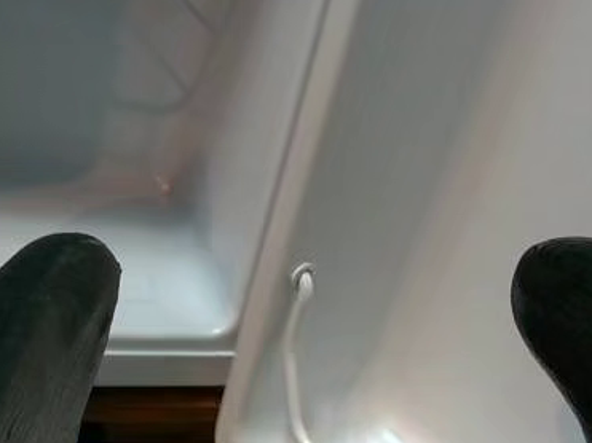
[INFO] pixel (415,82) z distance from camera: 19.4 centimeters
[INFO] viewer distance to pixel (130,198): 46.4 centimeters
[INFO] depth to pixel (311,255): 20.1 centimeters
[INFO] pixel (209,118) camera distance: 42.8 centimeters
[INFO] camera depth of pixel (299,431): 21.8 centimeters
